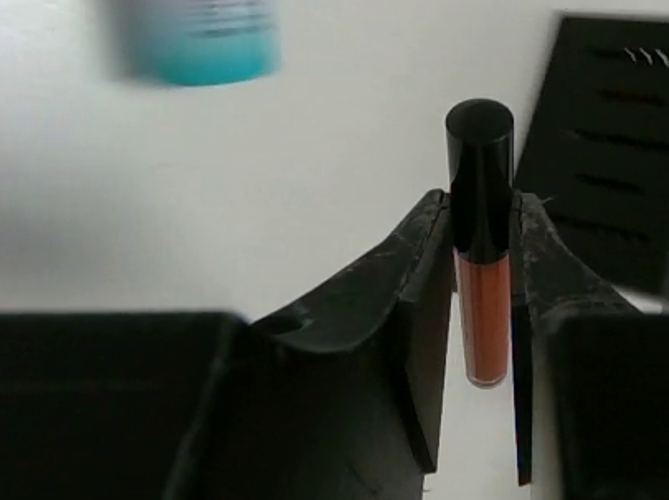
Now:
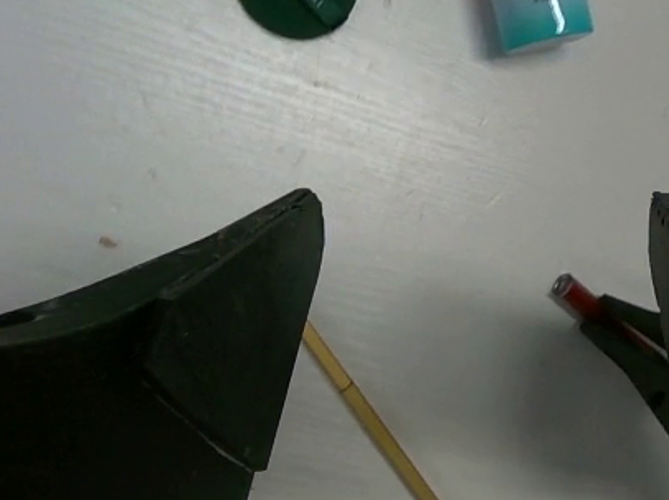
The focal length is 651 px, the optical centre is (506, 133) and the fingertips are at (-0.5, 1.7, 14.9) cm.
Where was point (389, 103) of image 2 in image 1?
out of view
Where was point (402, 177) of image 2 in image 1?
out of view
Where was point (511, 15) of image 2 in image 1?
[163, 41]
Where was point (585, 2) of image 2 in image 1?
[262, 35]
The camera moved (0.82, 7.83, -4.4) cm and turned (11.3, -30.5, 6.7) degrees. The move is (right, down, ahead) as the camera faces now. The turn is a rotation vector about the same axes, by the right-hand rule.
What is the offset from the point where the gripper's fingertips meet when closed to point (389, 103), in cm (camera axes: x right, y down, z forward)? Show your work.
Match in image 1: out of view, so can't triangulate
Depth ≈ 29.9 cm
Right of the camera = (x - centre x) × depth / focal length = (389 - 506) × 29.9 / 651 = -5.4 cm
Down from the camera = (y - centre y) × depth / focal length = (103 - 133) × 29.9 / 651 = -1.4 cm
From the fingertips = (right, down, depth) - fingertips = (-5.4, -1.4, 29.9) - (-0.5, 1.7, 14.9) = (-4.9, -3.1, 15.0) cm
Between the fingers? no
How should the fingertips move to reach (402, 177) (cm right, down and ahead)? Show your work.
Match in image 1: out of view, so can't triangulate
Depth ≈ 29.9 cm
Right of the camera = (x - centre x) × depth / focal length = (402 - 506) × 29.9 / 651 = -4.8 cm
Down from the camera = (y - centre y) × depth / focal length = (177 - 133) × 29.9 / 651 = 2.0 cm
From the fingertips = (right, down, depth) - fingertips = (-4.8, 2.0, 29.9) - (-0.5, 1.7, 14.9) = (-4.3, 0.3, 15.0) cm
Between the fingers? no
